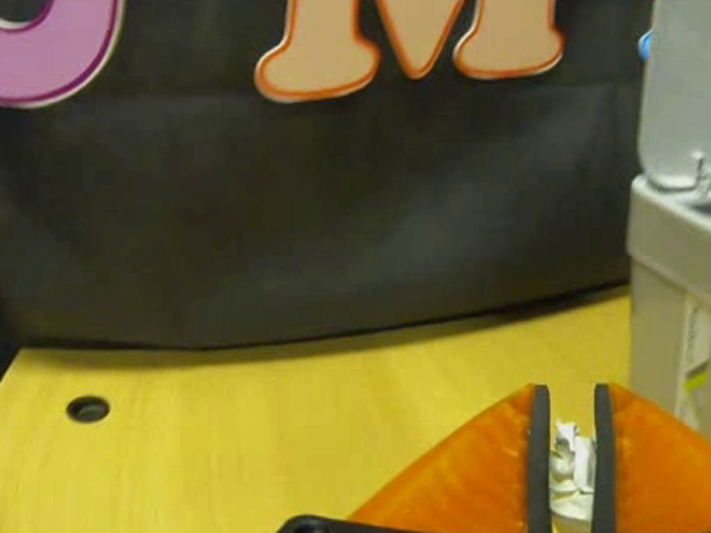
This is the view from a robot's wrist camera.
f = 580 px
Guess how far the spot at pixel (667, 362) is from the lens. Roughly is fine. Tell me briefly. Answer: 11 inches, roughly.
Tell me the distance between the spot at pixel (112, 147) and the spot at pixel (253, 76). Roughly is fine. Tell me briefly. Answer: Best guess: 6 inches.
From this vantage point, how far off is the spot at pixel (112, 147)? Roughly is fine. Tell me briefly. Answer: Its depth is about 18 inches.
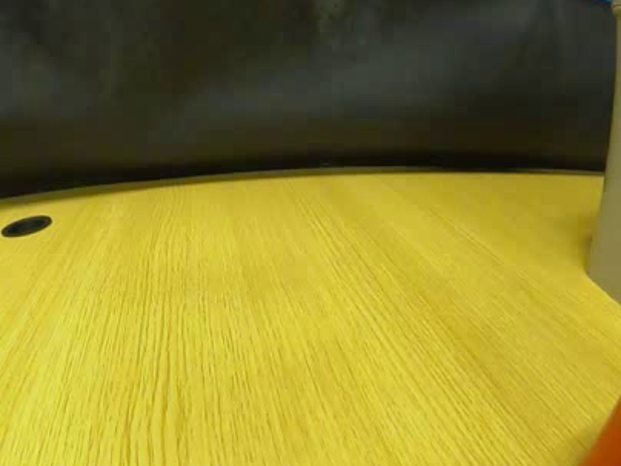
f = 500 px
Guess how far the spot at pixel (100, 189) is from the lens. Roughly is fine. Tell me briefly. Answer: 21 inches, roughly.
Tell me the distance between the spot at pixel (449, 153) and the spot at pixel (331, 371). Roughly is fine. Tell me briefly. Answer: Best guess: 18 inches.
From this vantage point, how far off is the wooden desktop at (185, 349)? Roughly is fine. Tell me briefly. Answer: Its depth is about 10 inches.
